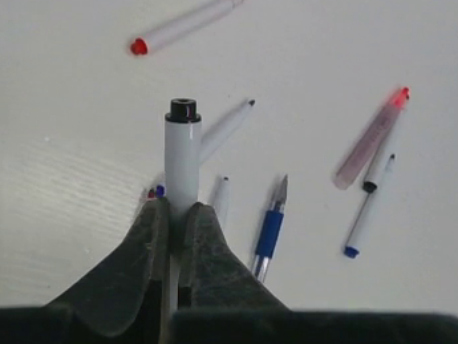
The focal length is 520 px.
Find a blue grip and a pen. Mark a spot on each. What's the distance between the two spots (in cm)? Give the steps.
Blue grip: pixel (274, 217), depth ≈ 32.2 cm
Pen: pixel (170, 31), depth ≈ 29.4 cm
Offset across the image ≈ 12.5 cm
Depth offset = 32.2 - 29.4 = 2.8 cm
Distance = √(offset across the image² + depth offset²) = √(12.5² + 2.8²) = 12.8 cm
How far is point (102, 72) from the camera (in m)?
0.27
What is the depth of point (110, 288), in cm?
8.6
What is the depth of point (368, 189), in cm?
37.4
